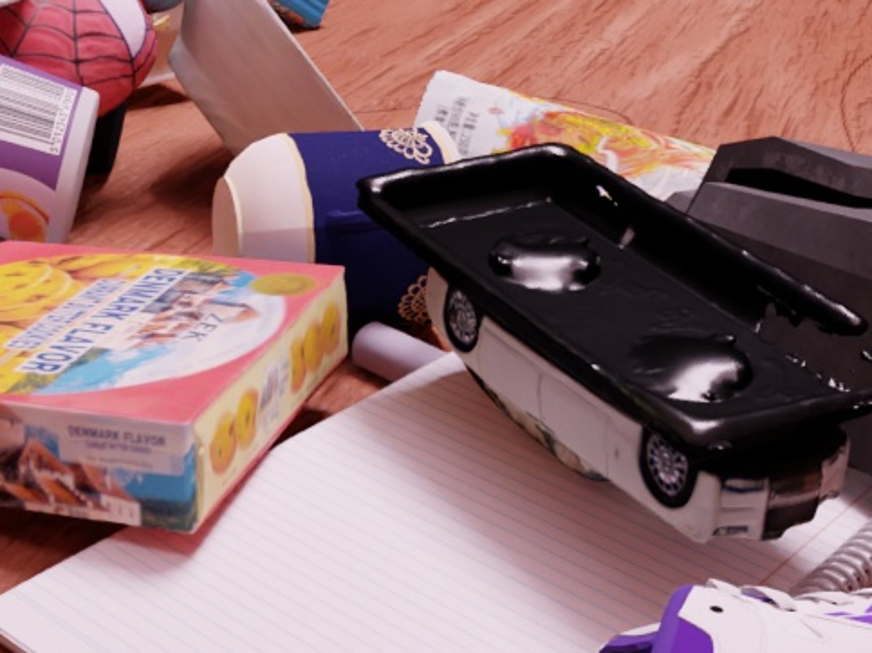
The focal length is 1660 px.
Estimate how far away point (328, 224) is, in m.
0.62
